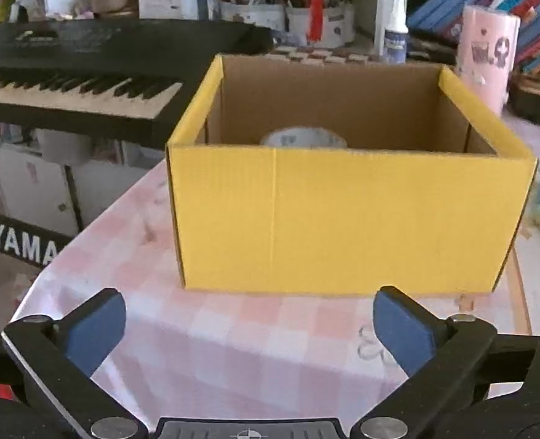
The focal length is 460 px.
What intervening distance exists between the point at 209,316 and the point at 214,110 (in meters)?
0.19

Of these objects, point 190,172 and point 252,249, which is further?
point 252,249

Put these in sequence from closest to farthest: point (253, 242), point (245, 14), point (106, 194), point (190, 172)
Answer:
point (190, 172)
point (253, 242)
point (245, 14)
point (106, 194)

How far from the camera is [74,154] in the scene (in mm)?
1123

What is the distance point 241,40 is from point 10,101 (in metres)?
0.41

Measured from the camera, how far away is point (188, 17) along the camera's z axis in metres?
0.86

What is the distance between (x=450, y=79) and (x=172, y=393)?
379 mm

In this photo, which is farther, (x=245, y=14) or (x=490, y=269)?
(x=245, y=14)

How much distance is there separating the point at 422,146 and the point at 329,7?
52.1 centimetres

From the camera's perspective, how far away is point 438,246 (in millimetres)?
297

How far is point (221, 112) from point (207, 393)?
0.897 ft

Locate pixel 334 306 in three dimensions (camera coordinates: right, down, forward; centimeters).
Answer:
(4.6, 6.2, 31.9)

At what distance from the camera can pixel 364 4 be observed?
0.91 meters

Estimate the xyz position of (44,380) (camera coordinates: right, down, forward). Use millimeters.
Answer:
(-39, 29, 71)

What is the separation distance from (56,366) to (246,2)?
93.4 cm

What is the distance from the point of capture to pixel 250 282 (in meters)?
0.32

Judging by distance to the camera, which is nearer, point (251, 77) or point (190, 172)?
point (190, 172)

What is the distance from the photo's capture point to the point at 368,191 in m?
0.27

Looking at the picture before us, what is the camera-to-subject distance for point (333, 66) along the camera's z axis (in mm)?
433

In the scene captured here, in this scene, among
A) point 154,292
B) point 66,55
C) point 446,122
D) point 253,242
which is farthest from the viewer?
point 66,55

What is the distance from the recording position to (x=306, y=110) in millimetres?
459

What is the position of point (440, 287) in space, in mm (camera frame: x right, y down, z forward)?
(125, 52, 320)

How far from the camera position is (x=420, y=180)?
26.7 cm
